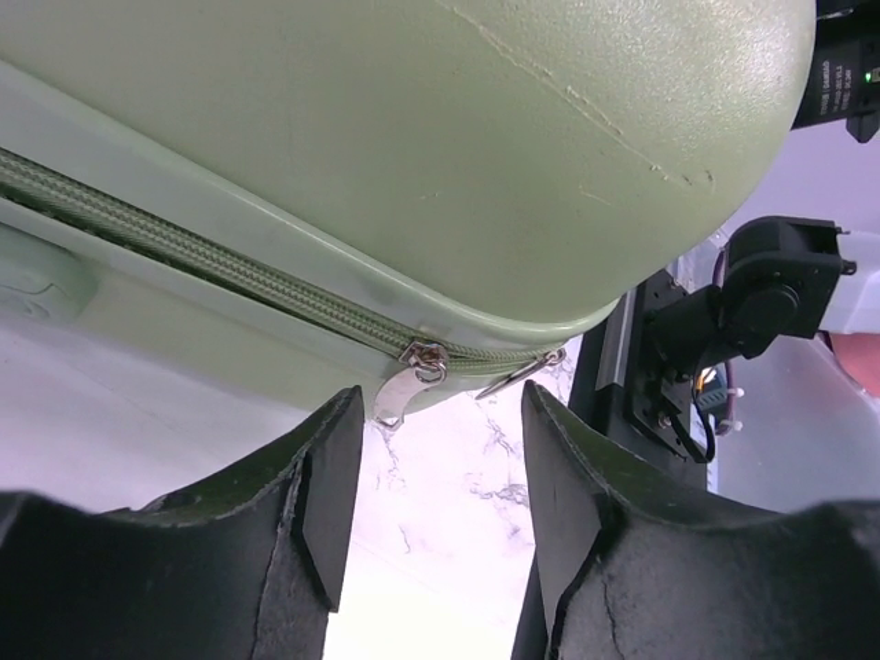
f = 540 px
If this photo were rotated 180 degrees, would the luggage near column 300, row 200 end up left of centre? No.
Which way should the luggage near column 300, row 200 be pushed to move it toward the middle of the photo, left or right? Right.
